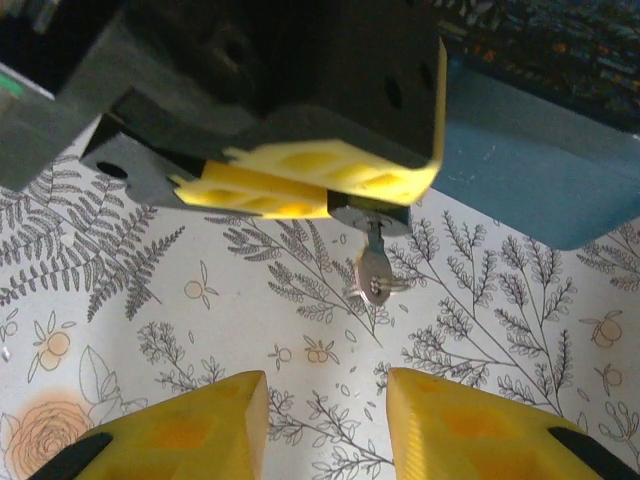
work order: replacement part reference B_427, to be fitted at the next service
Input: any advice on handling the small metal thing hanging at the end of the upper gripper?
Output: keep a steady grip and move slowly so it doesn't slip or get bent.
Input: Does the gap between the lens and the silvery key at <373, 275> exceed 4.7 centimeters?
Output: yep
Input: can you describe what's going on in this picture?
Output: a black and yellow robot gripper reaches in from the top, with a small silvery key hanging at its tip. below is a white surface printed with ferns, leafy sprigs and flowers, and a blue-teal object sits at the upper right. two yellow fingers poke in from the bottom edge.
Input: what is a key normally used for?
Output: it's used to open or close a lock.
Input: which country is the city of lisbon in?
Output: portugal
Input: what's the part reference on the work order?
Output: B_427
